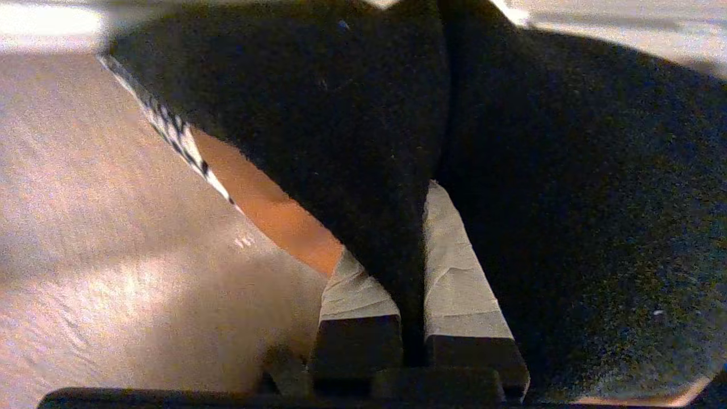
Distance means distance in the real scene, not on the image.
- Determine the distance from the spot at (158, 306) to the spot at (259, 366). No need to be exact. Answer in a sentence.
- Taking depth into account, the spot at (158, 306) and the spot at (259, 366) are 21 cm apart.
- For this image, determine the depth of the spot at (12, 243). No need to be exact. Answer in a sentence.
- The spot at (12, 243) lies at roughly 35 cm from the camera.
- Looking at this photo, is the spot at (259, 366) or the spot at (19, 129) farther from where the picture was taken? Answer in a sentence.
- Of the pair the spot at (259, 366) and the spot at (19, 129), the one farther out is the spot at (259, 366).
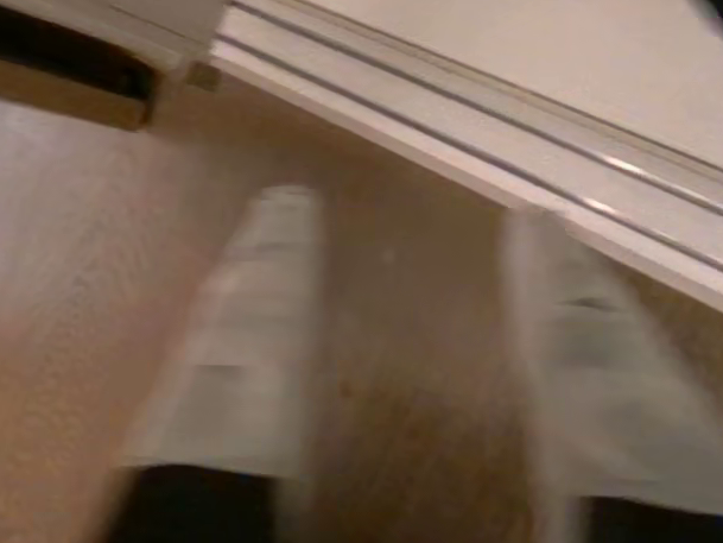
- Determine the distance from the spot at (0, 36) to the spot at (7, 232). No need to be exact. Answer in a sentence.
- Taking depth into account, the spot at (0, 36) and the spot at (7, 232) are 39 cm apart.
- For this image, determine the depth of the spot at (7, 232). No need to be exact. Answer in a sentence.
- The spot at (7, 232) lies at roughly 114 cm from the camera.
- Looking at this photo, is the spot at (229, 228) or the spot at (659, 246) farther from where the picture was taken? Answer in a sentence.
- Of the pair the spot at (229, 228) and the spot at (659, 246), the one farther out is the spot at (229, 228).
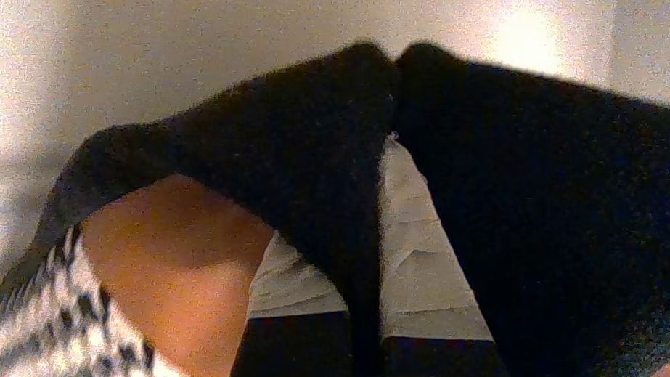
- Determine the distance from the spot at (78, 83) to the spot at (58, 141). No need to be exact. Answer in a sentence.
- Taking depth into account, the spot at (78, 83) and the spot at (58, 141) are 4 cm apart.
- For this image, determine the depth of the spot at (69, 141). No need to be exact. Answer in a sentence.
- The spot at (69, 141) lies at roughly 31 cm from the camera.
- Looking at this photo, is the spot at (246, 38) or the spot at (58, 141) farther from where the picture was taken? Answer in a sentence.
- Of the pair the spot at (246, 38) and the spot at (58, 141), the one farther out is the spot at (246, 38).
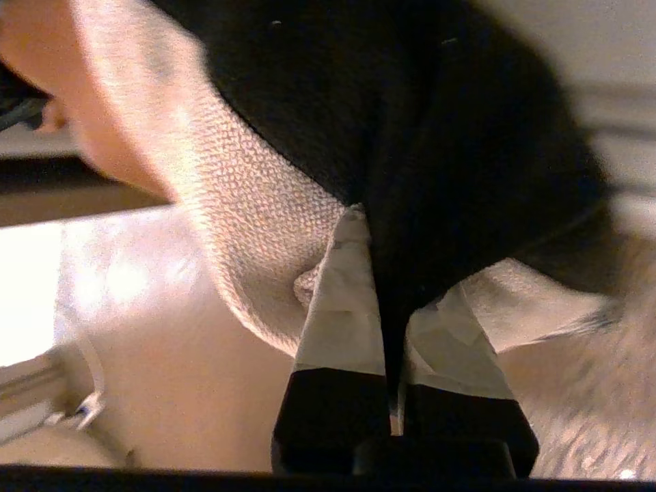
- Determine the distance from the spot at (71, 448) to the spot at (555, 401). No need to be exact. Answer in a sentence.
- Taking depth into account, the spot at (71, 448) and the spot at (555, 401) are 152 cm apart.
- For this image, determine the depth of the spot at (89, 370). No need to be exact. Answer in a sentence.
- The spot at (89, 370) lies at roughly 137 cm from the camera.
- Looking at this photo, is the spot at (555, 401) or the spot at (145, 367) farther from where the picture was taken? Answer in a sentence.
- Of the pair the spot at (555, 401) and the spot at (145, 367), the one farther out is the spot at (145, 367).
